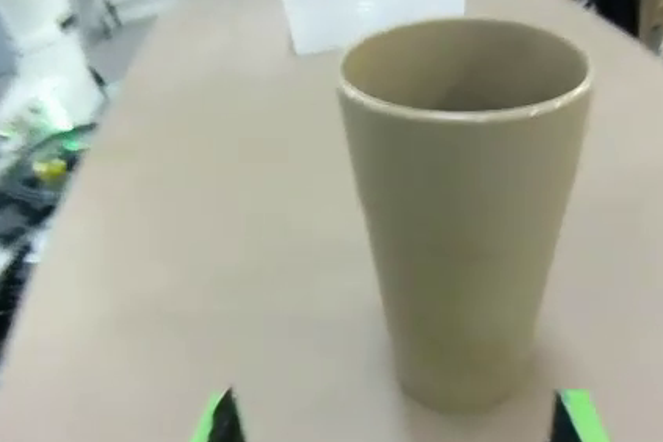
**Question:** How wide does the hand have to open to take the cup at pixel (449, 138)?
**Answer:** about 7.0 cm

**Question:** please estimate depth for the cup at pixel (449, 138)
**Answer:** about 15.6 cm

